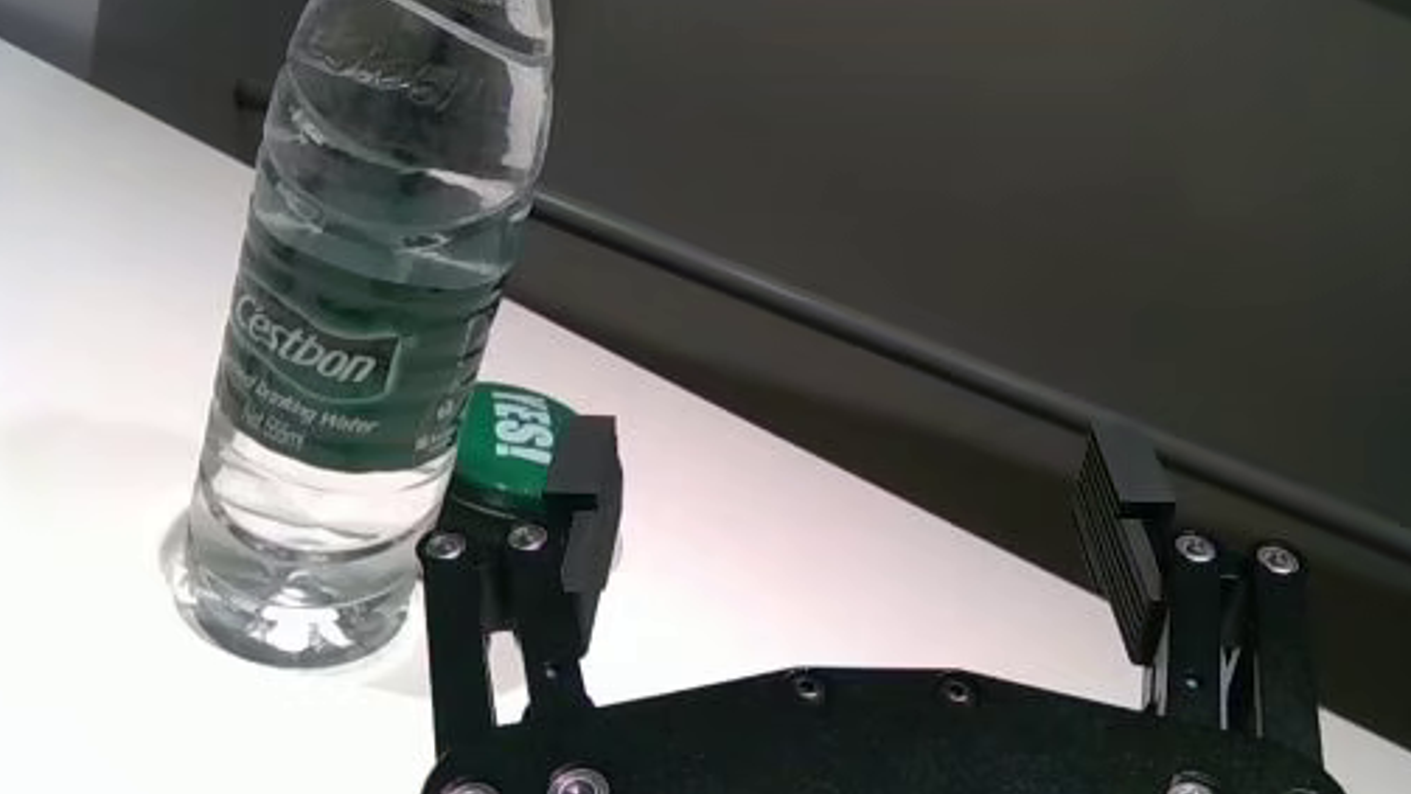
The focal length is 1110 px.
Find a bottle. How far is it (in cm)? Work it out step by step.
Pixel: (408, 119)
Edges: (256, 183), (517, 248)
Size in the image = √((517 - 256)² + (248 - 183)²) = 269 px
True size ≈ 5.5 cm
Distance = focal length × true size / size in the image = 1110 × 5.5 / 269 = 22.7 cm
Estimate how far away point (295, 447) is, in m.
0.249
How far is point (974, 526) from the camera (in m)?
1.060
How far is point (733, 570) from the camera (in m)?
0.400
